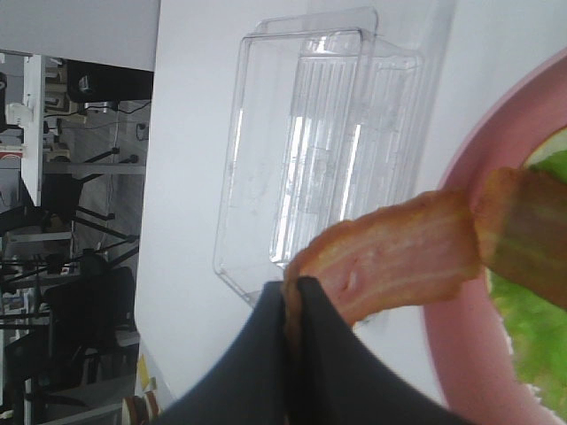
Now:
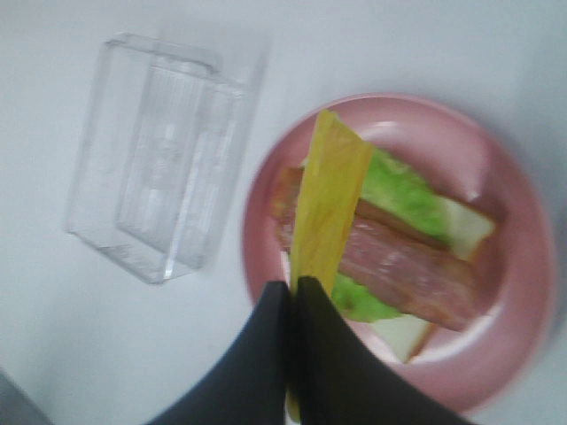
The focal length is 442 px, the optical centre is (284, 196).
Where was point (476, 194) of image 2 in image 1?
out of view
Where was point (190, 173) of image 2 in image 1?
[348, 190]
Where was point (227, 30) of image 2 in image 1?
out of view
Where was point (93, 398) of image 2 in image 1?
out of view
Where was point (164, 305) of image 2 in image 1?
hidden
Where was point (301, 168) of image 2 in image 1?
[529, 168]
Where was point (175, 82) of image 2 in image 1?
[325, 71]
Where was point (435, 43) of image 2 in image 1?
out of view
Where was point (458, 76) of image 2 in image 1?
out of view
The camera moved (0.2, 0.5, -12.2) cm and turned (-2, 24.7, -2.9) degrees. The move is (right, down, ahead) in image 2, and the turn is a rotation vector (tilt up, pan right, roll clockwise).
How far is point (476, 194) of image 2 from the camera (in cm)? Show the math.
Same point in image 1: out of view, so can't triangulate
Depth by eye ≈ 27.6 cm
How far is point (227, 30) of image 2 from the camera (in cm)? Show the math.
Same point in image 1: out of view, so can't triangulate
Depth by eye ≈ 39.2 cm
